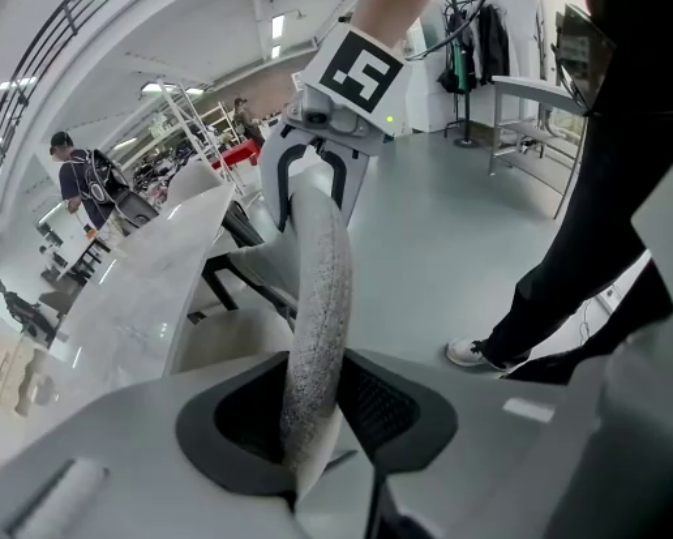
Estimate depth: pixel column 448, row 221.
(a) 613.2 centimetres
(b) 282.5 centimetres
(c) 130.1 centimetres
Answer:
c
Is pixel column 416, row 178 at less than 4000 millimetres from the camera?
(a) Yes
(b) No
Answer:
a
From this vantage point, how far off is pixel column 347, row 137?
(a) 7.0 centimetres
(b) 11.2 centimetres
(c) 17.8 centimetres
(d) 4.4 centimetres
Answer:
c
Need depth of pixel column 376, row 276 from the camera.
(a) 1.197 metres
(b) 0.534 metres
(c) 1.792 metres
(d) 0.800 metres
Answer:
a
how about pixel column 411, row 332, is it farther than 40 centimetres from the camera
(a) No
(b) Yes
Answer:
b
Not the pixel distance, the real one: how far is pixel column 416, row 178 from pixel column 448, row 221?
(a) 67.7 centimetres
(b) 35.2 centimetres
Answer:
a
